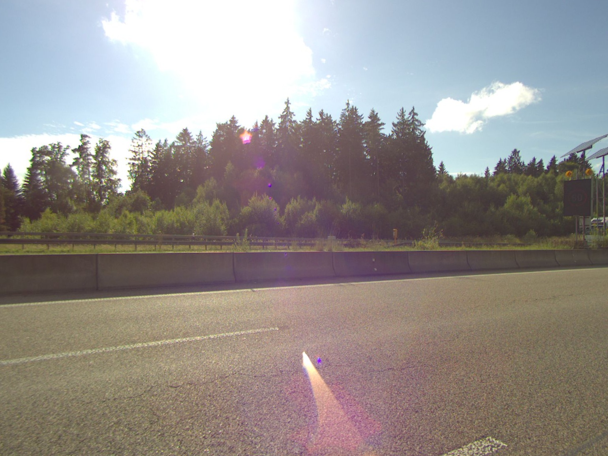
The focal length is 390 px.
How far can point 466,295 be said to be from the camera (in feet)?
30.9

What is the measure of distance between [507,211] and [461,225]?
530 inches

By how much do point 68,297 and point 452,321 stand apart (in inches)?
284

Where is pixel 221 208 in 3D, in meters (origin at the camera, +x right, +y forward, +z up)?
(-11.91, 55.15, 2.76)

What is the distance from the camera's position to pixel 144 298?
7.74 m

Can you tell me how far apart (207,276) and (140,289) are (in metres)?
1.94

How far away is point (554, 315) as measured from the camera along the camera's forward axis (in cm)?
732

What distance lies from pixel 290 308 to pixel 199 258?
403 cm

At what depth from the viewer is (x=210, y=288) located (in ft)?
30.6

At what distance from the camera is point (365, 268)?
13.4 m

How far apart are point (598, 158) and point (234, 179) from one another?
5902cm

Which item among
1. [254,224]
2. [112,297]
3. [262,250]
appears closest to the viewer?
[112,297]

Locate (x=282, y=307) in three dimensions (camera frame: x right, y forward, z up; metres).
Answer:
(-0.42, 7.31, -1.45)

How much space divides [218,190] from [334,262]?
55.2m

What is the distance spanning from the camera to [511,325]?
6.58 m

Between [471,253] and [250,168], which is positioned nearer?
[471,253]

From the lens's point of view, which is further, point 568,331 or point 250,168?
point 250,168

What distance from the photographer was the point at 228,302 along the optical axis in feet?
24.6

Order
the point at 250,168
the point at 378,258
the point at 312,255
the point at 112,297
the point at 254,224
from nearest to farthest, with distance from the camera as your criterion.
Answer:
the point at 112,297 < the point at 312,255 < the point at 378,258 < the point at 254,224 < the point at 250,168

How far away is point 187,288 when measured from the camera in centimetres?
909

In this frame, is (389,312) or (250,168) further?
(250,168)

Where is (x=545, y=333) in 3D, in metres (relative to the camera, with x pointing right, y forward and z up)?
(3.57, 5.99, -1.50)

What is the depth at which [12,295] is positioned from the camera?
7.58m
